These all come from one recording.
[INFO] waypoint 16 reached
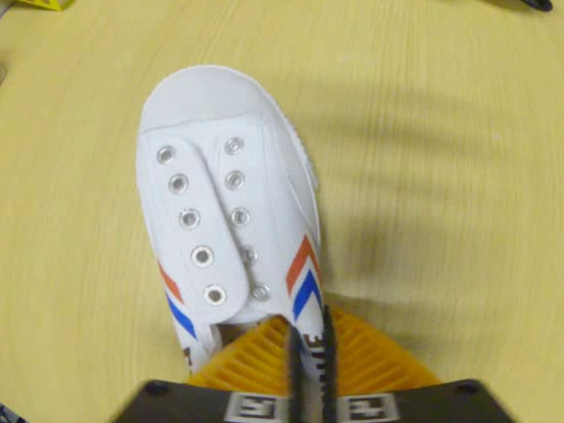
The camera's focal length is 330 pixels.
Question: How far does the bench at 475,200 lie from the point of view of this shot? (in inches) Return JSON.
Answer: {"estimate_in": 6.3}

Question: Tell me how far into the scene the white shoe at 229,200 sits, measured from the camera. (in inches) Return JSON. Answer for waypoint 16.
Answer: {"estimate_in": 5.2}

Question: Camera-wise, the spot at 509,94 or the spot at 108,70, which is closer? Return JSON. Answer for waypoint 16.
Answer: {"estimate": "spot at 509,94"}

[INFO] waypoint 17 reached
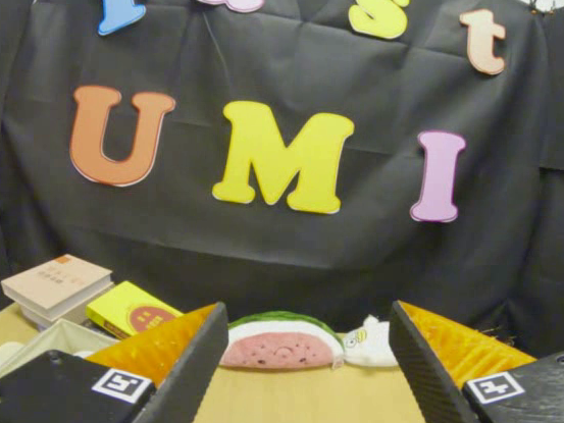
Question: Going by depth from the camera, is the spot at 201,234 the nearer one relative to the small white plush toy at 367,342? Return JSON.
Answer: {"estimate": false}

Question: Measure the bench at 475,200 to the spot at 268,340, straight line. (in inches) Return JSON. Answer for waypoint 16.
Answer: {"estimate_in": 5.3}

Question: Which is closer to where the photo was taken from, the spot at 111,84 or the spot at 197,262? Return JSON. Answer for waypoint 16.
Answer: {"estimate": "spot at 197,262"}

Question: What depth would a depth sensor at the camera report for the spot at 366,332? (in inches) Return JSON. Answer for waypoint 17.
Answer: {"estimate_in": 27.5}

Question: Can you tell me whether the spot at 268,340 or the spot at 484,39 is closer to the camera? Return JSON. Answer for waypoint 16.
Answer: {"estimate": "spot at 268,340"}

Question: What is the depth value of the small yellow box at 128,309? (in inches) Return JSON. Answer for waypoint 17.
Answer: {"estimate_in": 25.9}

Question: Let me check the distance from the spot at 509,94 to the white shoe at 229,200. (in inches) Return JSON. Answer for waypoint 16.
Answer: {"estimate_in": 8.0}

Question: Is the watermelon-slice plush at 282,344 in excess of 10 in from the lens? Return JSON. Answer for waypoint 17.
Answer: {"estimate": true}

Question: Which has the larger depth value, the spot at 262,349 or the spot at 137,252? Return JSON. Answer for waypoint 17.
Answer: {"estimate": "spot at 137,252"}

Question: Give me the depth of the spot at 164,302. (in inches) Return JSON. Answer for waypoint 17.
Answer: {"estimate_in": 36.6}

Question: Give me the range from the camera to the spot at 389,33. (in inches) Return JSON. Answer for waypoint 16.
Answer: {"estimate_in": 7.7}

